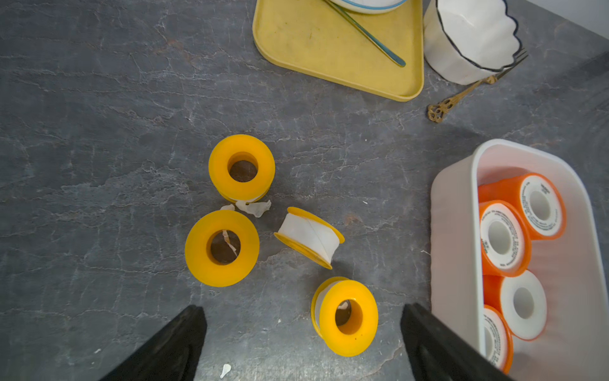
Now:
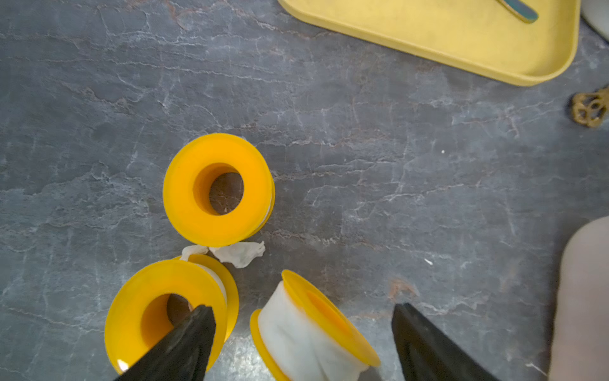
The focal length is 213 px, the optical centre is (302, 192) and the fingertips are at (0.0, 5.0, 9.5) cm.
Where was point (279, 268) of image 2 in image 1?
[281, 215]
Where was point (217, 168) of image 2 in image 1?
[238, 156]
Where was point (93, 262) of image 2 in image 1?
[152, 228]
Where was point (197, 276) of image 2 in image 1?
[238, 217]
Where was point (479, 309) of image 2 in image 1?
[394, 225]
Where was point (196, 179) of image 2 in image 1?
[228, 162]
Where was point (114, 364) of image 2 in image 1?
[194, 274]
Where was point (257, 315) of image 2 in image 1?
[278, 231]
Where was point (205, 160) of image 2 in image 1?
[233, 150]
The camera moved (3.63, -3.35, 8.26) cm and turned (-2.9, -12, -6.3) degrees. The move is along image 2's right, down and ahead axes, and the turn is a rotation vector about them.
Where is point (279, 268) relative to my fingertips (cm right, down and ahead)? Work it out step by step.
Same point in image 1: (281, 215)
Lens distortion: small
Corrected for the turn = (281, 215) rotated by (2.9, 12, 6.3) degrees = (324, 204)
Parallax in y = 204 - 268 = -64 px
Pixels from centre = 204 - 192 = 12 px
Depth = (focal length * move down - pixels from centre * move ahead) / parallax = (213 * (-3.35) - 12 * 8.26) / (-64) = (-713.55 - 99.12) / (-64) = -812.67 / (-64) = 12.7 cm
Right of the camera ~ -1.4 cm
Down from the camera ~ 4.2 cm
From the fingertips = (right, down, depth) - fingertips = (-1.4, 4.2, 12.7) - (0.0, 5.0, 9.5) = (-1.4, -0.8, 3.2) cm
Between the fingers? no
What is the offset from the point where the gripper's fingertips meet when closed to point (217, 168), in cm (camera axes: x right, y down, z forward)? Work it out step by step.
Same point in image 1: (238, 156)
Lens distortion: small
Corrected for the turn = (238, 156) rotated by (2.9, 12, 6.3) degrees = (289, 142)
Parallax in x = 289 - 217 = 72 px
Pixels from centre = 289 - 302 = -13 px
Depth = (focal length * move right - pixels from centre * move ahead) / parallax = (213 * 3.63 - (-13) * 8.26) / 72 = (773.19 - (-107.38)) / 72 = 880.57 / 72 = 12.2 cm
Right of the camera = (x - centre x) * depth / focal length = (217 - 302) * 12.2 / 213 = -4.9 cm
Down from the camera = (y - centre y) * depth / focal length = (168 - 192) * 12.2 / 213 = -1.4 cm
From the fingertips = (right, down, depth) - fingertips = (-4.9, -1.4, 12.2) - (0.0, 5.0, 9.5) = (-4.9, -6.4, 2.7) cm
Between the fingers? no
